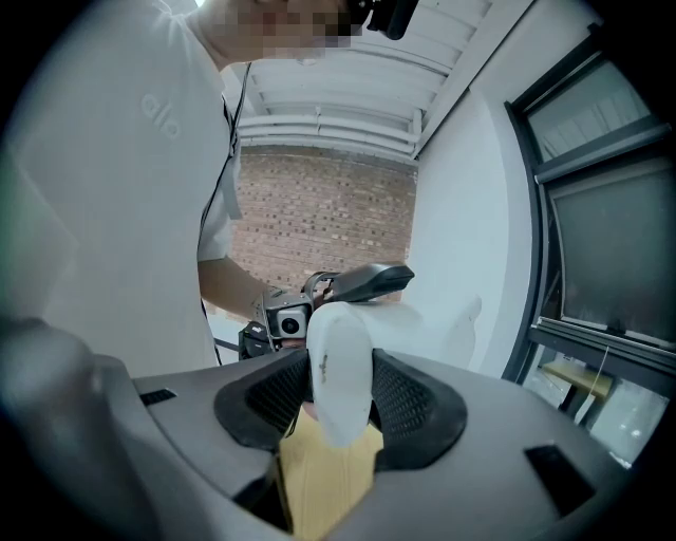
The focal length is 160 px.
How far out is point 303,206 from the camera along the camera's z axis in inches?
62.16

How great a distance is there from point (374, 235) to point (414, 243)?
412 millimetres

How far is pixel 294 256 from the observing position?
160.9 cm

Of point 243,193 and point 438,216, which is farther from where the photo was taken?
point 243,193

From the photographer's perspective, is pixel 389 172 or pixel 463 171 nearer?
pixel 463 171

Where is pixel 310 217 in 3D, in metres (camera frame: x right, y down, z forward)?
(-0.300, -0.547, 1.585)

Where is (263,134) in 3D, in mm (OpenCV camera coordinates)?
(-841, -1508, 1366)

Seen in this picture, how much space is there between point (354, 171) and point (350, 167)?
68 mm

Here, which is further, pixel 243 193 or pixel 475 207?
pixel 243 193

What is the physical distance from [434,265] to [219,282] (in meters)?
1.29

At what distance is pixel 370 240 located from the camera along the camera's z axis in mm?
1589

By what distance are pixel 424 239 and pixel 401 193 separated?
0.60 metres

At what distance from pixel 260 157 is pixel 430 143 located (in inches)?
74.22

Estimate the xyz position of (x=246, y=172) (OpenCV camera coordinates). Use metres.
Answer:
(-1.085, -1.146, 1.556)

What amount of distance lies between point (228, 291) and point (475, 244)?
109.6cm

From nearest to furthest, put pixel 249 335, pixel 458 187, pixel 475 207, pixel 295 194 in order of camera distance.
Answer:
1. pixel 475 207
2. pixel 458 187
3. pixel 249 335
4. pixel 295 194

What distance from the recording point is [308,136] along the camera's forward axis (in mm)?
1408

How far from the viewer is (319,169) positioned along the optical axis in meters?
1.55

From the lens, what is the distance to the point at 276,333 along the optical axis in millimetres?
188

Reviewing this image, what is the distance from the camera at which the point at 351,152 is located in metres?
1.53

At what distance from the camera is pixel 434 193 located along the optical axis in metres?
1.20

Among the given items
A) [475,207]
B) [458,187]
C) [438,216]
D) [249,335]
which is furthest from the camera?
[249,335]

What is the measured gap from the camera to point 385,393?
0.248ft
